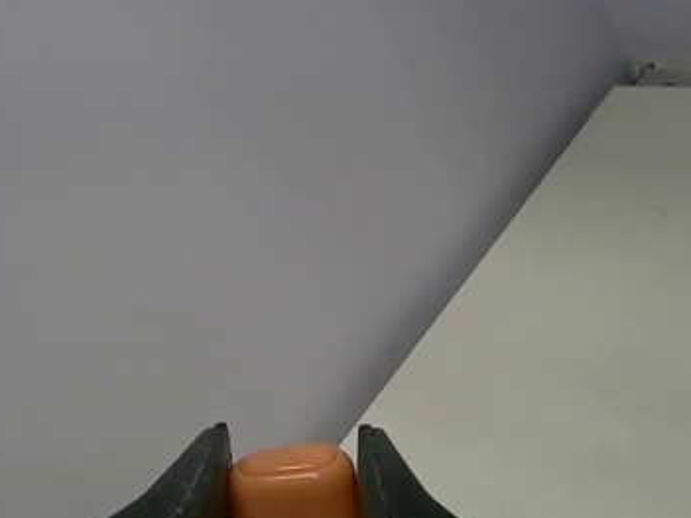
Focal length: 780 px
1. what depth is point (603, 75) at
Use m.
About 0.744m
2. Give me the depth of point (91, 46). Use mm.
About 490mm
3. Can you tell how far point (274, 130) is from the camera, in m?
About 0.570m
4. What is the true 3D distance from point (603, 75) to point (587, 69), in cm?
About 2.3cm
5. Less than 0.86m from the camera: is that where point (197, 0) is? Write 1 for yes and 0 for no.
1
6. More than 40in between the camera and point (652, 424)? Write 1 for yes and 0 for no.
0
